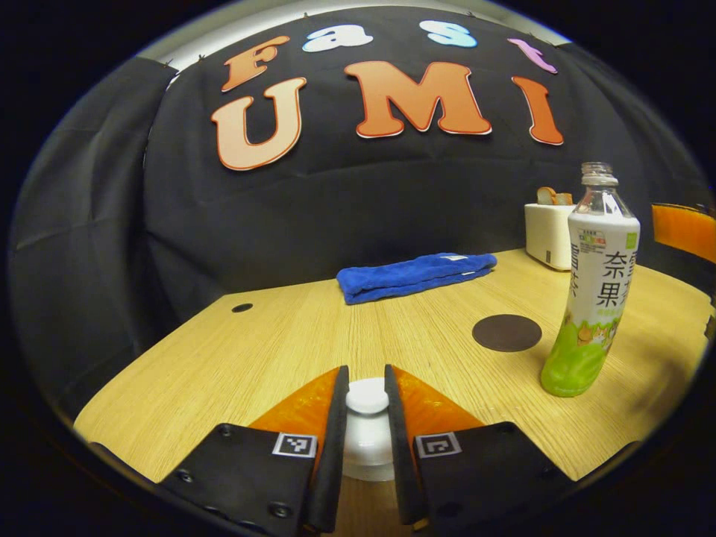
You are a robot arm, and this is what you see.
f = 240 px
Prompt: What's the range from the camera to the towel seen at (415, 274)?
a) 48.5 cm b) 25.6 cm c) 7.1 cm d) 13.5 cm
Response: a) 48.5 cm

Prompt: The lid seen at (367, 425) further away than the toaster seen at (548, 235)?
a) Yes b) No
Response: b) No

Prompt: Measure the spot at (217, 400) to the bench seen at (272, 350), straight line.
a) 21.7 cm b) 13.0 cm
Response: b) 13.0 cm

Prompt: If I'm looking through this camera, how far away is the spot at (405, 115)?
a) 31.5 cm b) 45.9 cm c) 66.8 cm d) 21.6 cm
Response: b) 45.9 cm

